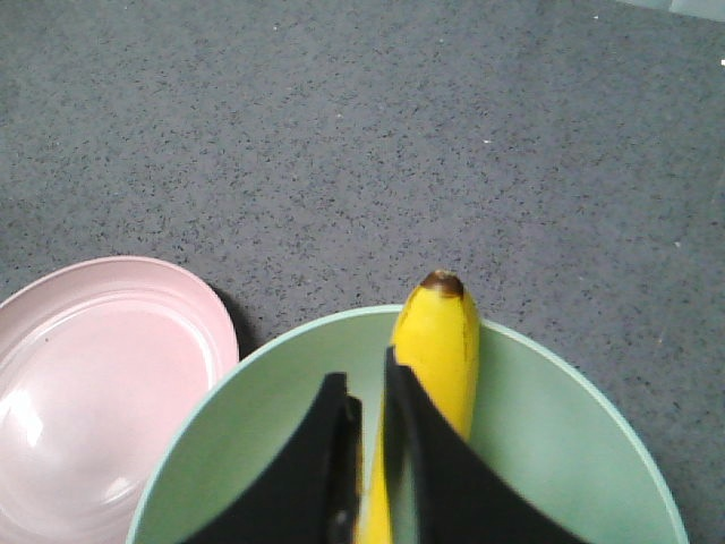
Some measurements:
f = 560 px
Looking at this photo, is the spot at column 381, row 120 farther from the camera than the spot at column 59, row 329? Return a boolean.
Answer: True
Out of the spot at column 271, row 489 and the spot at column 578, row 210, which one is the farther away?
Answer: The spot at column 578, row 210.
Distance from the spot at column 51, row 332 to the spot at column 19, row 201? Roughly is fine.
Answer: 15 cm.
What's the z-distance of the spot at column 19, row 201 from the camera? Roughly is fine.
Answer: 46 cm.
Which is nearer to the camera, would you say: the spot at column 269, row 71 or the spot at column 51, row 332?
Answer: The spot at column 51, row 332.
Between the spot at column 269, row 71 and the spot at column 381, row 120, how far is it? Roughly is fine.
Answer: 13 cm.
